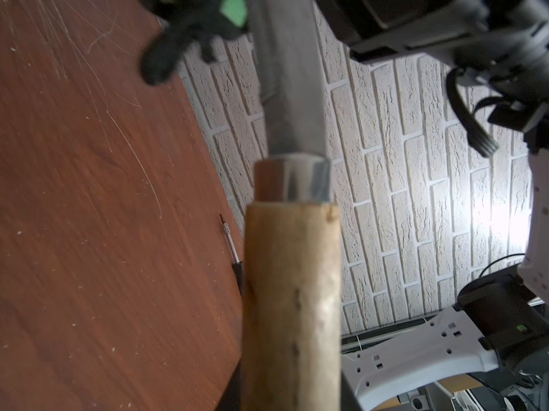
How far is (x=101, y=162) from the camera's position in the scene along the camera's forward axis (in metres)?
0.220

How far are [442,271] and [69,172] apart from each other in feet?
2.539

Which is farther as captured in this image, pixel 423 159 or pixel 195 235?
pixel 423 159

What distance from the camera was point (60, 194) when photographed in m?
0.177

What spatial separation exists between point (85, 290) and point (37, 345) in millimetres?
39

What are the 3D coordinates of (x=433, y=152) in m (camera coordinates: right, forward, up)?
(0.366, 0.512, 0.113)

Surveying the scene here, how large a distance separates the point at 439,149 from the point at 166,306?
0.596 meters

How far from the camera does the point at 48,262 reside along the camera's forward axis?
156 millimetres

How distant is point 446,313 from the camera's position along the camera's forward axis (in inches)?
11.16

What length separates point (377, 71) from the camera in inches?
18.55

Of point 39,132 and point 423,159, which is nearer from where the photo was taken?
point 39,132

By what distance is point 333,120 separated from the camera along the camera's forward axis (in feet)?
1.667

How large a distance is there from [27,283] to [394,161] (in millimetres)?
587

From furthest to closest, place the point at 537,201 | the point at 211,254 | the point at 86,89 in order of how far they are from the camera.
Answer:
the point at 211,254 > the point at 86,89 > the point at 537,201

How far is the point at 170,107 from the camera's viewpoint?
1.251ft

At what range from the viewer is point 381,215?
0.566 m

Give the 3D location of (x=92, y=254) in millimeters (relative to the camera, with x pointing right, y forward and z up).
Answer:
(-139, 185, -35)
